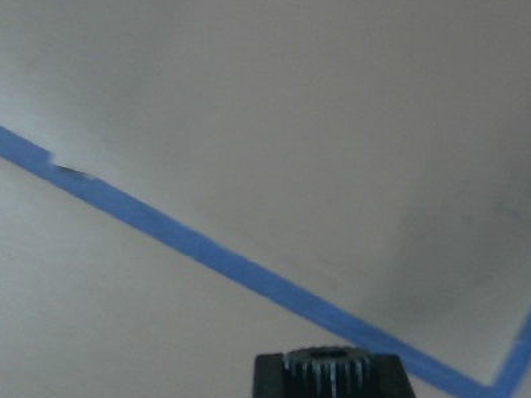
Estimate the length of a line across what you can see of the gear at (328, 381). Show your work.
Physical span ≈ 2.0 cm
Edge pixels: (286, 381), (371, 381)
Span in pixels = 371 − 286 = 85 px
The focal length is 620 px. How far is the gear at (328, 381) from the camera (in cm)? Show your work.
Depth = focal length × physical span / span in pixels = 620 × 2.0 / 85 = 14.6 cm
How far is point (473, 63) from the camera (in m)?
0.232
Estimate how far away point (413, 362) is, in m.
0.240
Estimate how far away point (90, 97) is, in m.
0.224
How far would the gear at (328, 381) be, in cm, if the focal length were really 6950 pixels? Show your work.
Depth = focal length × physical span / span in pixels = 6950 × 2.0 / 85 = 163.5 cm
